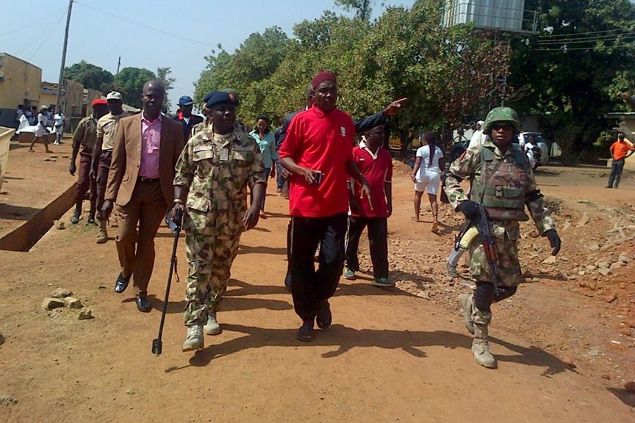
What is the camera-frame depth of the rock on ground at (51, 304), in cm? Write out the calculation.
Edges: (41, 305), (63, 301)
Real size parallel to the image plane ≈ 18.4 cm
Size in the image = √((63 - 41)² + (305 - 301)²) = 22 px
Focal length ≈ 600 px
Depth = focal length × real size / size in the image = 600 × 18.4 / 22 = 501.8 cm
